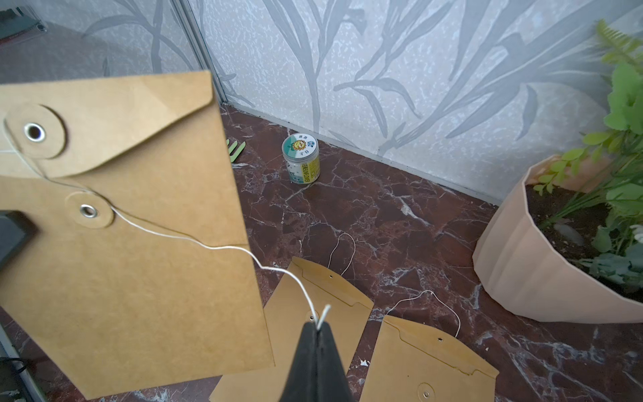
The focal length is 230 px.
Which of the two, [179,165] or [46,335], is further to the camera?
[46,335]

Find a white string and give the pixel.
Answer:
[228, 247]

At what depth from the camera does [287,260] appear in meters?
0.464

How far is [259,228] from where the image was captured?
0.509 metres

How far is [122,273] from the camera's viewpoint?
0.155 metres

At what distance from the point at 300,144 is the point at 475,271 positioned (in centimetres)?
42.1

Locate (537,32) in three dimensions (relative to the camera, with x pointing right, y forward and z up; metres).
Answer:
(0.319, 0.322, 0.226)

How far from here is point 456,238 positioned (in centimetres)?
46.2

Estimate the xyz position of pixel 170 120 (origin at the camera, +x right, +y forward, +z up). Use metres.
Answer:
(-0.071, 0.112, 0.038)

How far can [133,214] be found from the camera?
0.138m

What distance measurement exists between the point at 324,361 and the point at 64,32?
0.755 meters

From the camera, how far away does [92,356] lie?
0.601 feet

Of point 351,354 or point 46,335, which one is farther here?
point 351,354

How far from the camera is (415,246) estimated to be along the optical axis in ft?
1.506

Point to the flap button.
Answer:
(34, 132)

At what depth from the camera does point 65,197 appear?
128 mm

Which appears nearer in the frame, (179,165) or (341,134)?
(179,165)

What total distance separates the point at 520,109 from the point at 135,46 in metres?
0.859

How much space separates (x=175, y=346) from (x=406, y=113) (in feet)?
1.779
